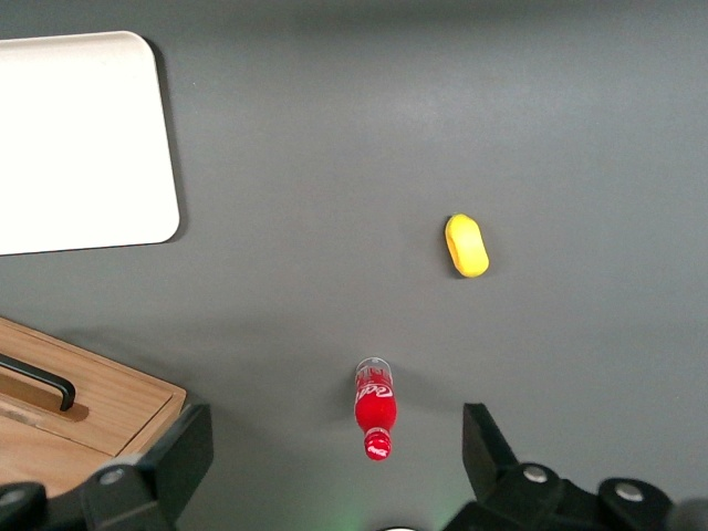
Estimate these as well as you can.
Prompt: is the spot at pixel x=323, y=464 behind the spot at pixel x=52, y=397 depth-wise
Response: Yes.

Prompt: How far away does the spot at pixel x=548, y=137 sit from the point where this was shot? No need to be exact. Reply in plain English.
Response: Looking through the camera, the spot at pixel x=548, y=137 is about 22 inches away.

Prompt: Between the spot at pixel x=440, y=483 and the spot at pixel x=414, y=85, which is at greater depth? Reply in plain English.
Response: In terms of distance to the camera, between the spot at pixel x=440, y=483 and the spot at pixel x=414, y=85 the larger belongs to the spot at pixel x=440, y=483.

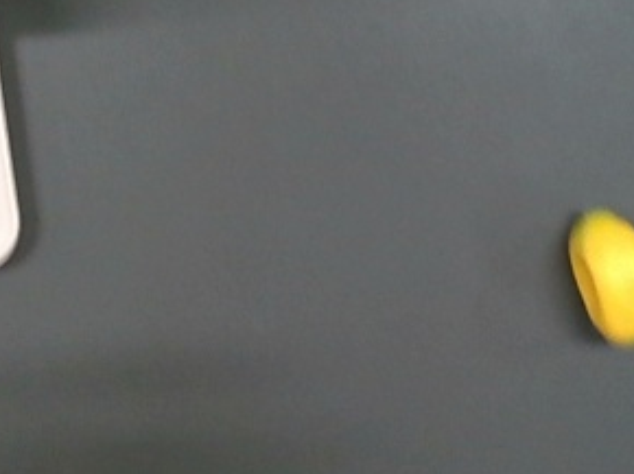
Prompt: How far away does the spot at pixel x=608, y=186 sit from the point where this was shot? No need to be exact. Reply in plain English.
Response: Looking through the camera, the spot at pixel x=608, y=186 is about 22 inches away.

